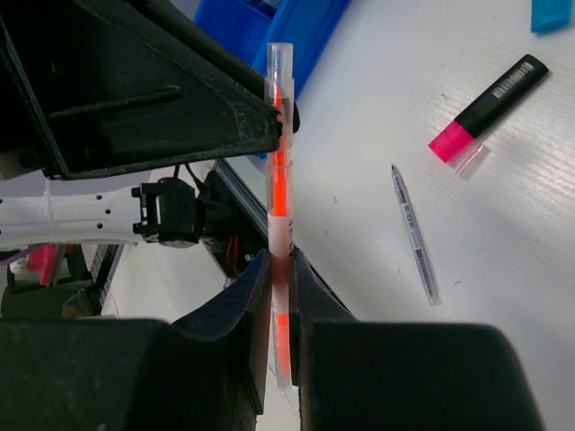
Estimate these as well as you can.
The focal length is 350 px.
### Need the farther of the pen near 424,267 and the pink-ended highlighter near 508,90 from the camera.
pen

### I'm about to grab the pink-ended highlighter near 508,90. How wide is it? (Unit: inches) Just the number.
1.0

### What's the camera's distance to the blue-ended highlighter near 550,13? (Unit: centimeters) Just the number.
27.0

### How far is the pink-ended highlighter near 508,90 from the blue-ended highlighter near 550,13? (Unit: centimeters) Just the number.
5.9

